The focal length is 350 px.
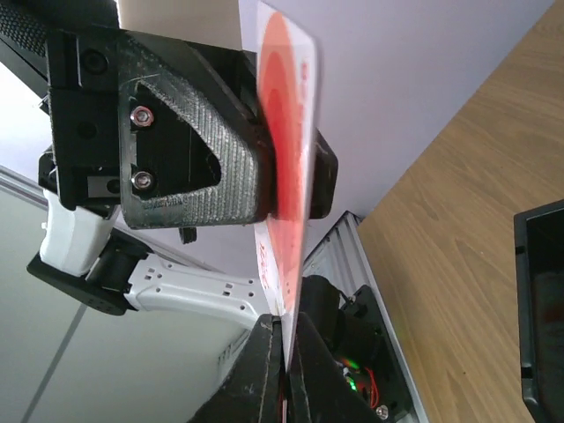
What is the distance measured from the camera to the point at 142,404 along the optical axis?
104.9 centimetres

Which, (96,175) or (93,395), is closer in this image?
(96,175)

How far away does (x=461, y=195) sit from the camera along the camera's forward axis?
0.46m

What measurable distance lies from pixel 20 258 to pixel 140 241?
50.4cm

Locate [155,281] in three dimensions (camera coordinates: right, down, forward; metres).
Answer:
(-0.157, 0.084, 0.423)

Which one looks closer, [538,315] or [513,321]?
[538,315]

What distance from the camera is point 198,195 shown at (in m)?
0.09

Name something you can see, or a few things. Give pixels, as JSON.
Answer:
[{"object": "card", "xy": [286, 115]}]

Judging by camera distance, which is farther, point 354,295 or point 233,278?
point 354,295

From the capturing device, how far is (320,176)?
79 millimetres

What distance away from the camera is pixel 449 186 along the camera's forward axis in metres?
0.49

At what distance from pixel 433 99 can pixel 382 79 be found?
0.10 metres

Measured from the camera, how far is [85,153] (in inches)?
5.02

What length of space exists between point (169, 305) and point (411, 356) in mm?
294

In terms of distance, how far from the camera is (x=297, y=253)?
66 millimetres

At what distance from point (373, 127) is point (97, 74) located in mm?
569

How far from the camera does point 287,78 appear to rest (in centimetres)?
6.3

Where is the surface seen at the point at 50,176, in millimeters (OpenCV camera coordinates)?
(-177, -28, 260)
